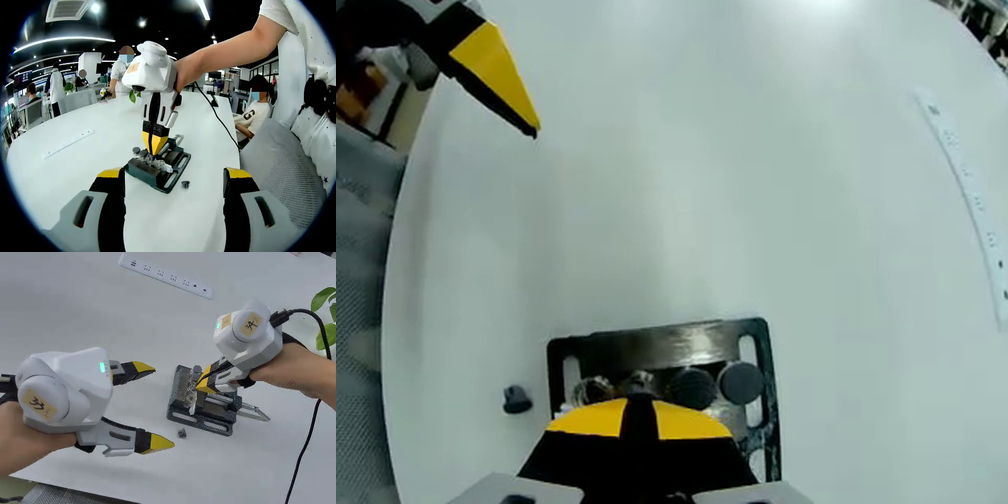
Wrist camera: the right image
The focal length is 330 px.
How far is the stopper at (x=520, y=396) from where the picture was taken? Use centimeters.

17.2

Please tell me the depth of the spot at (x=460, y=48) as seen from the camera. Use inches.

3.3

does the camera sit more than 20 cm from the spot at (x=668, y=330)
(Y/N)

N.

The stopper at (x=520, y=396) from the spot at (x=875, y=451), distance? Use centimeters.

25.6

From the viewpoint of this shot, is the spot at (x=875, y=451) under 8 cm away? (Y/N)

N.

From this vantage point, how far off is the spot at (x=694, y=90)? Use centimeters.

26.8

